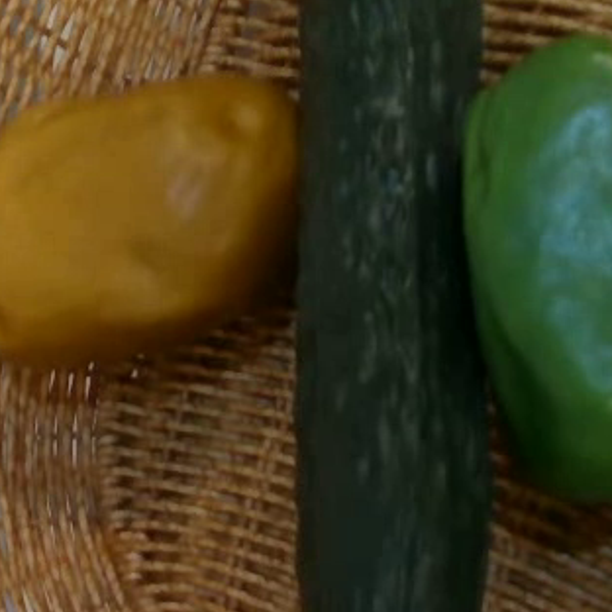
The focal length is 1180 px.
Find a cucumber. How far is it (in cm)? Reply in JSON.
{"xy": [393, 385], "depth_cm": 20.9}
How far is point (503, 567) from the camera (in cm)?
25.8
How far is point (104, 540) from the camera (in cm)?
29.6
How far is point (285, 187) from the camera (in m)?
0.25
